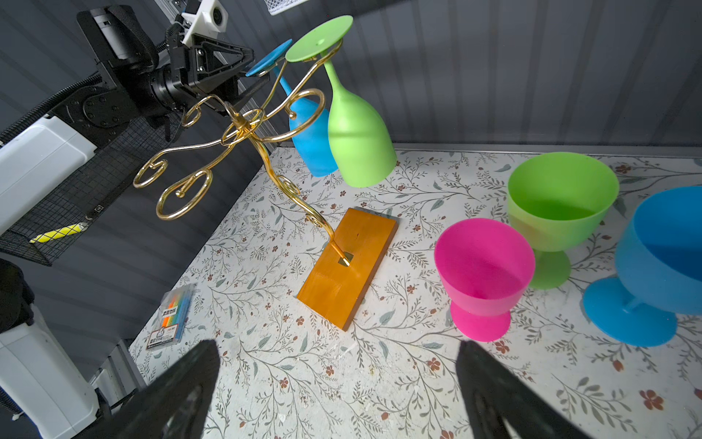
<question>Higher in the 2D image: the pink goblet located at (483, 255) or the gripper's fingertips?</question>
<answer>the pink goblet located at (483, 255)</answer>
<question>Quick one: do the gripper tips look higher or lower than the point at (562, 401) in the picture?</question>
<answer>higher</answer>
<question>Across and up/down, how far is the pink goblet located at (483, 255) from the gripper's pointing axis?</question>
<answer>right 17.2 centimeters; down 8.0 centimeters</answer>
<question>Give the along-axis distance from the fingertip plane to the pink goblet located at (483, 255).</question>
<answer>roughly 17.1 centimeters</answer>
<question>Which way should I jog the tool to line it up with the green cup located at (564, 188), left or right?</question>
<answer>right</answer>
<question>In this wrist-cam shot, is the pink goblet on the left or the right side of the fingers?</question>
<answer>right</answer>
